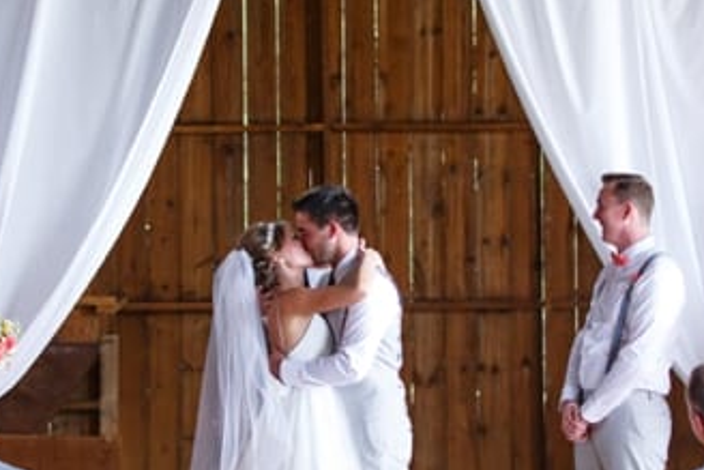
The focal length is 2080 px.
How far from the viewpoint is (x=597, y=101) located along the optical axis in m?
6.85

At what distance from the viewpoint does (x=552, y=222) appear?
36.0 feet

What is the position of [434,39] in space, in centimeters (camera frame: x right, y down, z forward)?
(43, -103, 1096)

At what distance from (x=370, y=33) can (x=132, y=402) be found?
233 cm

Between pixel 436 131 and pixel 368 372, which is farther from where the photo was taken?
pixel 436 131

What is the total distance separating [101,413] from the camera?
33.8ft

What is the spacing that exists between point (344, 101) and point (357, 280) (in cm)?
453

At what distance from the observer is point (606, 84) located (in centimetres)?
685

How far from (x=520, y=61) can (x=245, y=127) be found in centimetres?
422

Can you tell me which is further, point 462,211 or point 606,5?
point 462,211

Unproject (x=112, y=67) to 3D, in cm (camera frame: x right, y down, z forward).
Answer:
(-79, -55, 683)

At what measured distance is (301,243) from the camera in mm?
6658

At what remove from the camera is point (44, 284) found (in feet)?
22.1

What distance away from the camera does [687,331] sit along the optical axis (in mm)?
6895

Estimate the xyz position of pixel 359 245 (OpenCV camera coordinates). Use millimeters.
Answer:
(24, 35, 6741)

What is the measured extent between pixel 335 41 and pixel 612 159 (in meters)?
4.27

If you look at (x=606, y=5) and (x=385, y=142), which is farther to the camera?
(x=385, y=142)

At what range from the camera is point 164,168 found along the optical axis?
36.1 feet

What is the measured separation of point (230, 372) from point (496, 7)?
150 centimetres

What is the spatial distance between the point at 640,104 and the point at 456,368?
14.0ft

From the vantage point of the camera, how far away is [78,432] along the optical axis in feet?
34.9
